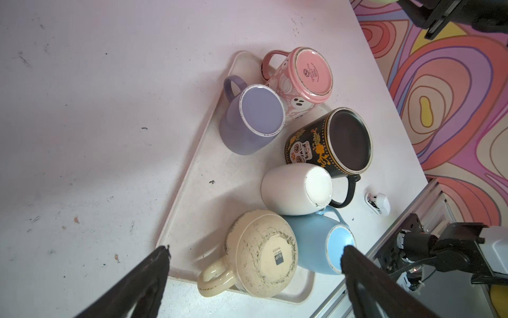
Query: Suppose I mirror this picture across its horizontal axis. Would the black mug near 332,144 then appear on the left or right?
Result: right
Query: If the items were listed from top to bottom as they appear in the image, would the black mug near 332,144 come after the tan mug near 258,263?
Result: no
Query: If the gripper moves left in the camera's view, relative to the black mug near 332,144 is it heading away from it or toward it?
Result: away from it
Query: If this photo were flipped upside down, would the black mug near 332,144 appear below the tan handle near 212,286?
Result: yes
